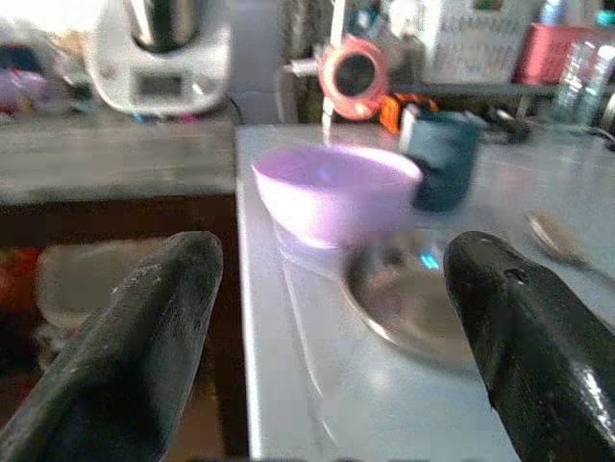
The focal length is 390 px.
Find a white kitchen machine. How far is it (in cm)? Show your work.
Pixel: (159, 53)
Opposite edges: (86, 58), (231, 58)
Size in the image = 231 − 86 = 145 px
Actual size ≈ 29.7 cm
Distance from the camera = focal length × actual size ÷ size in the image = 390 × 29.7 ÷ 145 = 79.9 cm
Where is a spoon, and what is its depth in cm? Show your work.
Pixel: (558, 243)
Opposite edges: (525, 214), (596, 275)
Size in the image = √((596 − 525)² + (275 − 214)²) = 94 px
Actual size ≈ 7.9 cm
Distance from the camera = focal length × actual size ÷ size in the image = 390 × 7.9 ÷ 94 = 32.8 cm
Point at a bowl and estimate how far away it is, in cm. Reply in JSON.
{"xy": [370, 197], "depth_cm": 28.5}
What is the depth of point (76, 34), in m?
0.932
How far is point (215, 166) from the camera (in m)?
0.548
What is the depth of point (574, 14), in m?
0.831
